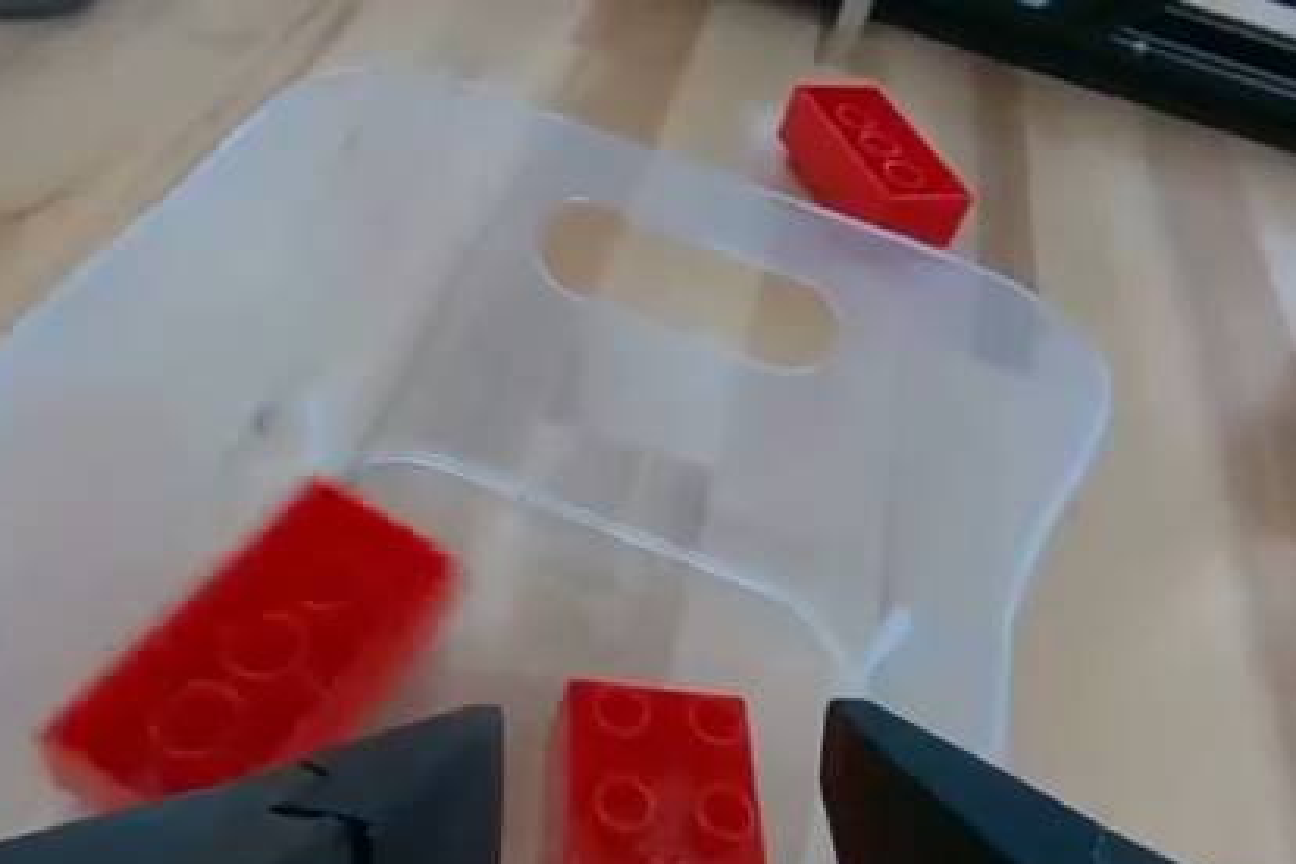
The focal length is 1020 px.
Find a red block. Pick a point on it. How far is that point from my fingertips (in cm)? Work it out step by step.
Where the fingertips would meet: at (667, 749), depth ≈ 11.0 cm
Red block: at (871, 173), depth ≈ 30.5 cm
Forward = object depth - fingertip depth = 30.5 - 11.0 = 19.5 cm
Right of the fingertips ≈ 8.0 cm
Down from the fingertips ≈ -14.0 cm
Distance = √(forward² + right² + down²) = √(19.5² + 8.0² + (-14.0)²) = 25.3 cm
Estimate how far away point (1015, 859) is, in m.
0.069
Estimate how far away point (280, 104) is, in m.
0.307
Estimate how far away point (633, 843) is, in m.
0.163
